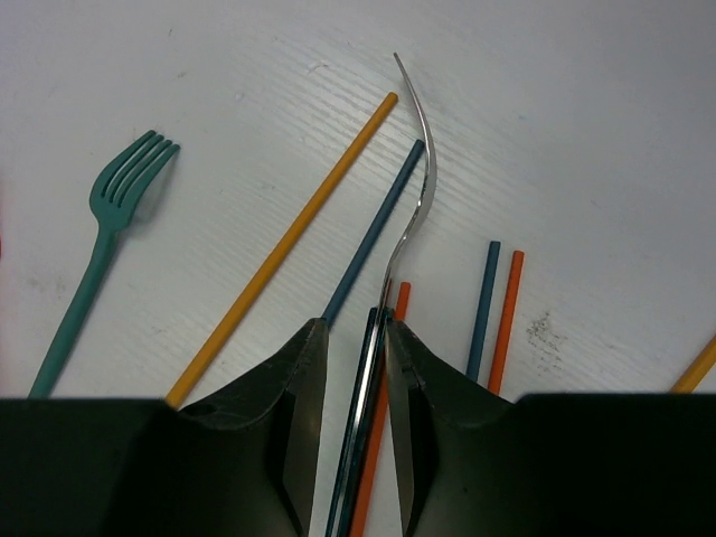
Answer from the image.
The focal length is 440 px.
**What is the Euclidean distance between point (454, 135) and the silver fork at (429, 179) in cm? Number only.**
2.1

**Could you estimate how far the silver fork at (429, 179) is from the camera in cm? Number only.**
18.2

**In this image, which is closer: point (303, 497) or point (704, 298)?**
point (303, 497)

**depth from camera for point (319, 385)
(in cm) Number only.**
12.8

